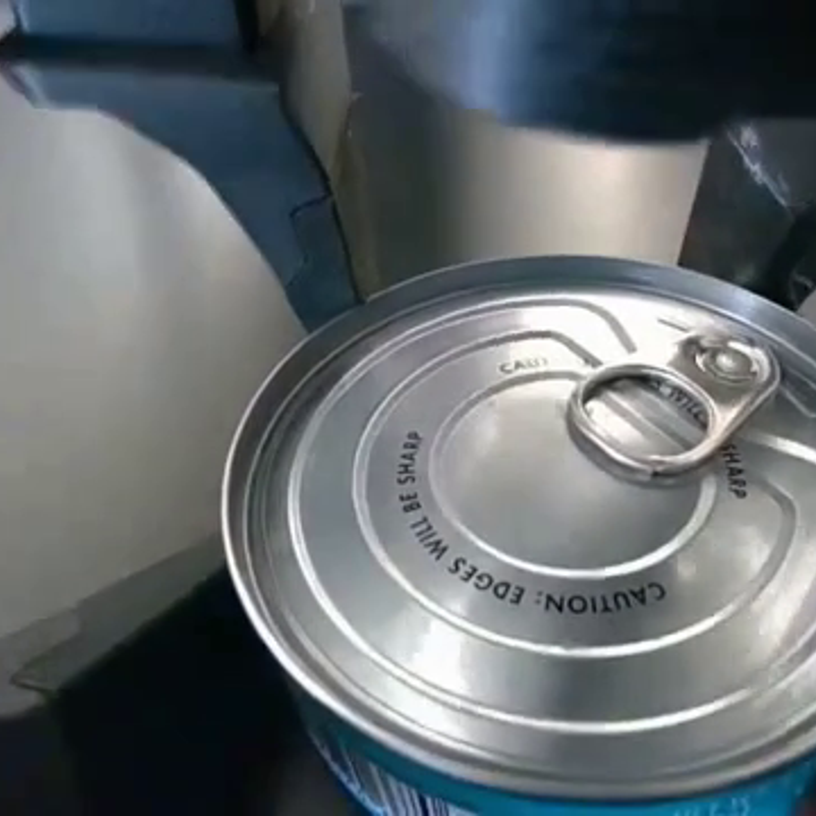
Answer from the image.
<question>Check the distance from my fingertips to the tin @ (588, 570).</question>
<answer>25mm</answer>
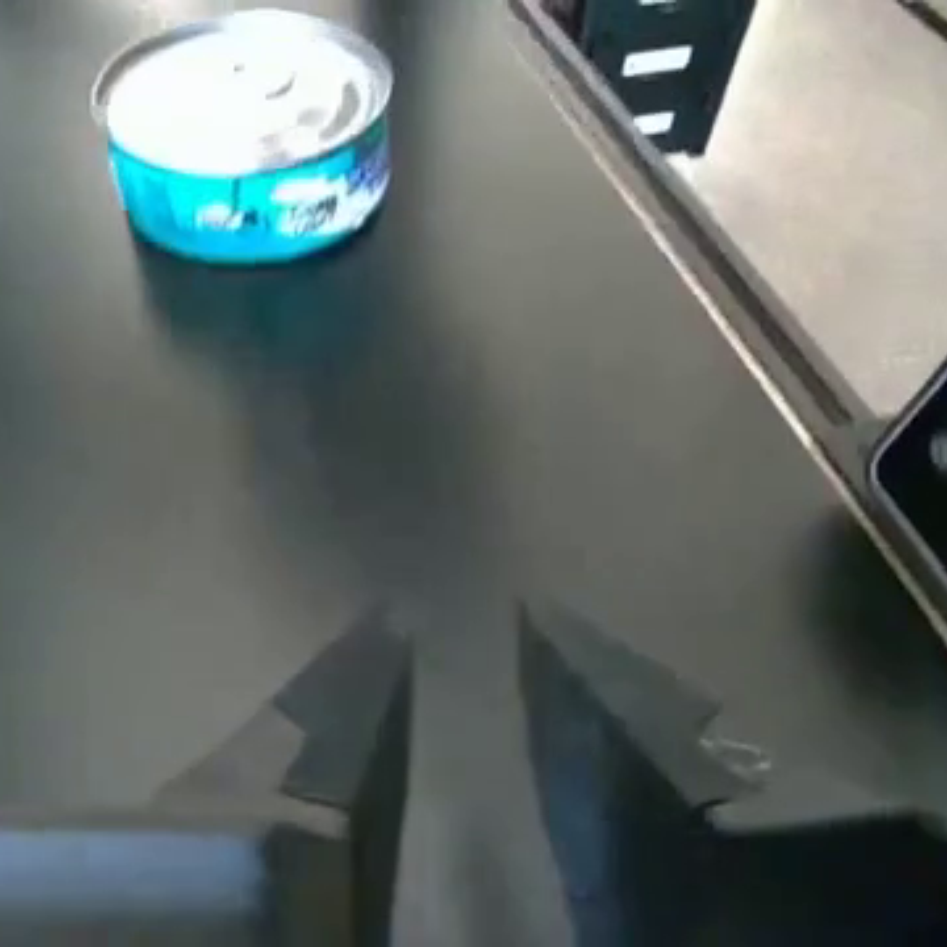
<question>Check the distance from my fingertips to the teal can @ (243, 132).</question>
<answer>176mm</answer>
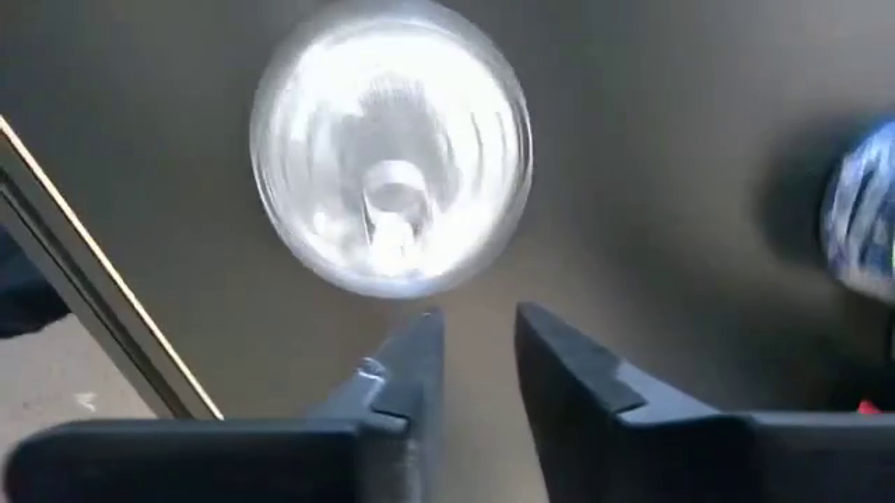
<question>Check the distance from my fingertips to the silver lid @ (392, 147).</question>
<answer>96mm</answer>
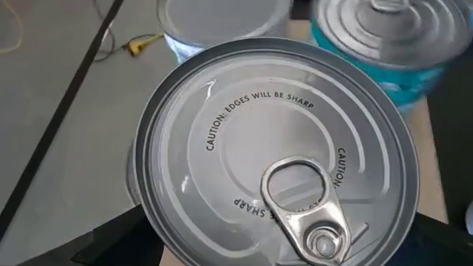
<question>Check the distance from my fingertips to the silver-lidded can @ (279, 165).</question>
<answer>34mm</answer>
